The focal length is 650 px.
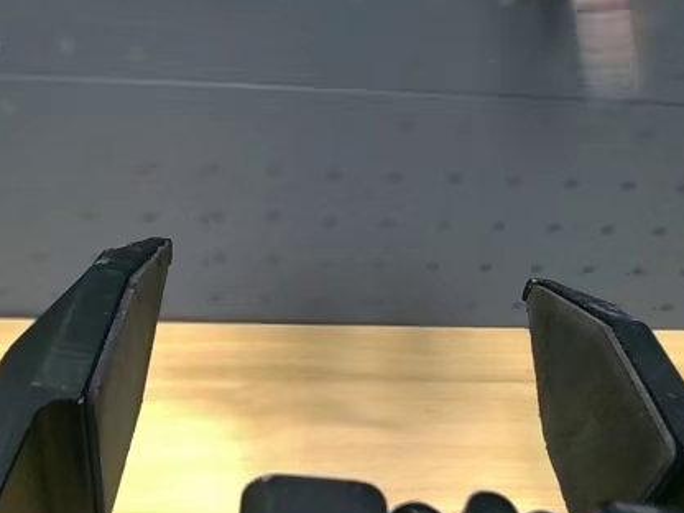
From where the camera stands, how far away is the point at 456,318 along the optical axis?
1.001ft

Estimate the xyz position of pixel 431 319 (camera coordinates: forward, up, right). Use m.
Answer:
(0.305, -0.029, 0.041)

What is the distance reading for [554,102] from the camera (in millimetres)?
233

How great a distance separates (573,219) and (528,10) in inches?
3.77

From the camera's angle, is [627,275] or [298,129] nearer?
[298,129]

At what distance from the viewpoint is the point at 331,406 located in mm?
265

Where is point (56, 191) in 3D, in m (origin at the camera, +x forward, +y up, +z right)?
(0.240, 0.025, -0.108)

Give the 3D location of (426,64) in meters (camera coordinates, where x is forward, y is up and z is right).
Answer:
(0.219, 0.064, 0.028)

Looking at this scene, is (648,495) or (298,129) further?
(298,129)

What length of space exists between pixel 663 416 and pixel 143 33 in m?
0.182

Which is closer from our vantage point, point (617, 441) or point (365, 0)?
point (617, 441)

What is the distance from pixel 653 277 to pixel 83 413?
28.2 cm

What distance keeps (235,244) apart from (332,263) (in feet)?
0.138

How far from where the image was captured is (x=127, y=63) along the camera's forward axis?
20.8 centimetres

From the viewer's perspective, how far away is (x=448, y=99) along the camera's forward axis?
22.9cm

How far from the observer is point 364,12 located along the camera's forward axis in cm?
20.5

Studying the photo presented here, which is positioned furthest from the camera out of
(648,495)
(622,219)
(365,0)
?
(622,219)

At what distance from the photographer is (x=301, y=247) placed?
0.884 ft

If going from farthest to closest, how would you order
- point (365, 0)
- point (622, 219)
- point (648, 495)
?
point (622, 219) > point (365, 0) > point (648, 495)

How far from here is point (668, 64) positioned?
0.746 ft

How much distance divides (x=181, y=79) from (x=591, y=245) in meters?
0.182

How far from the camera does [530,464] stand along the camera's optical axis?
0.248m

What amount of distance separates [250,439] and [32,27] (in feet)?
0.544
